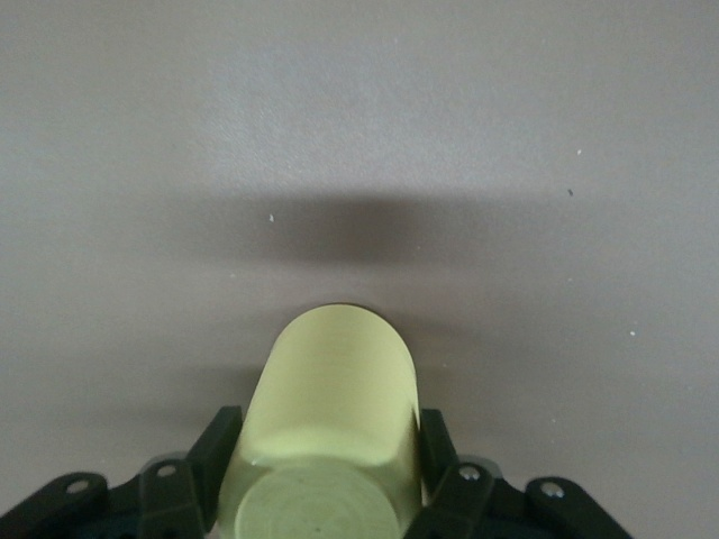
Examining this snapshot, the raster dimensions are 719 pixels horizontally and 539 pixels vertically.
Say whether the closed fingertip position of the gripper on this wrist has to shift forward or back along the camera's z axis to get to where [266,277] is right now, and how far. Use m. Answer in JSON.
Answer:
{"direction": "forward", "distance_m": 0.025}

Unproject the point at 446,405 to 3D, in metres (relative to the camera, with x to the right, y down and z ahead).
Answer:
(0.038, 0.061, 0.196)

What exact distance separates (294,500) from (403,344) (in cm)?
9.2

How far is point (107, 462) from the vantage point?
0.206m

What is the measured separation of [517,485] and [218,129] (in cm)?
20.8

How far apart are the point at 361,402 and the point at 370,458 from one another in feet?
0.069

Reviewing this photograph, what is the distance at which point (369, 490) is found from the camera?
11.3cm

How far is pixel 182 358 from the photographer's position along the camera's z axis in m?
0.196

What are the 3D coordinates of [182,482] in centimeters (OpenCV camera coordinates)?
(-4.5, 5.3, 10.8)

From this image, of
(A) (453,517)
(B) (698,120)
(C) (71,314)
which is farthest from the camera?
(C) (71,314)

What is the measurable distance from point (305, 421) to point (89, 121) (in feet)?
0.508

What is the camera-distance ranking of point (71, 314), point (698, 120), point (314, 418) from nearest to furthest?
point (314, 418) < point (698, 120) < point (71, 314)

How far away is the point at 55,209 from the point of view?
7.33 inches

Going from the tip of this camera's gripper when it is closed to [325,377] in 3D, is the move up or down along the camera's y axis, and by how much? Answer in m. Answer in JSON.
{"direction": "up", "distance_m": 0.025}

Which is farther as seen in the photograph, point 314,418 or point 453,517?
point 314,418

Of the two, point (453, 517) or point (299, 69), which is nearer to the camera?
point (453, 517)

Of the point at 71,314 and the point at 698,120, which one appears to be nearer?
the point at 698,120

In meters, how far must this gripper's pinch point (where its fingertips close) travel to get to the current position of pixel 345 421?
0.044

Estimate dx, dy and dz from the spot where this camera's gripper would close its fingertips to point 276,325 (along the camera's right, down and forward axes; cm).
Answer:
(-2.7, -3.6, 2.8)

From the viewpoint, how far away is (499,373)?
7.60 inches

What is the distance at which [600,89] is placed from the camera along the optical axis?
172 millimetres

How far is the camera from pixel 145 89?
177 millimetres

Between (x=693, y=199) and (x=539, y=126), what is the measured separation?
2.82 inches

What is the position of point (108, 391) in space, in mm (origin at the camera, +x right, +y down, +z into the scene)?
(-118, 56, 199)

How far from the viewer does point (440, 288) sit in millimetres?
187

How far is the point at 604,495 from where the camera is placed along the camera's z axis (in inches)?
7.93

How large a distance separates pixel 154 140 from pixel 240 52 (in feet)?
0.168
